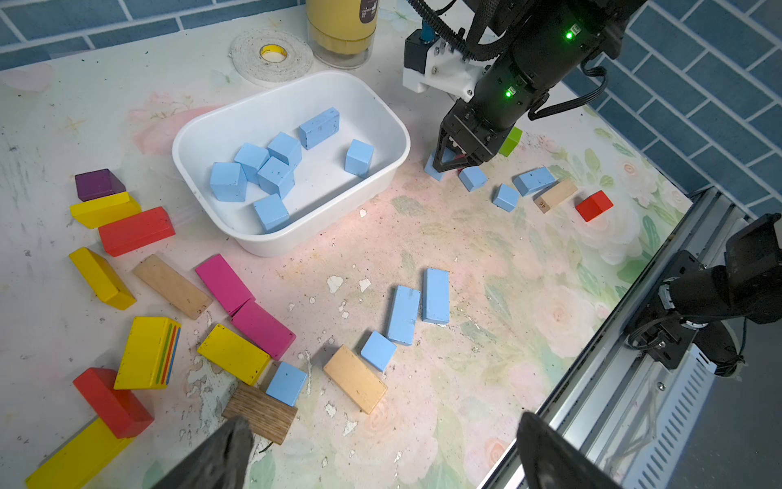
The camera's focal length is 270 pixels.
### After mirroring the image left-to-right, would the yellow block seen at 99,274 sit to the left or right of the small blue block seen at 283,389?
Right.

### Which horizontal direction in the image must a gripper holding the small blue block seen at 283,389 go to deliver it to the yellow block seen at 99,274, right or left?
Left.

### If fog creeps into the image from the top edge, which of the yellow block seen at 99,274 or the small blue block seen at 283,389 is swallowed first?
The yellow block.

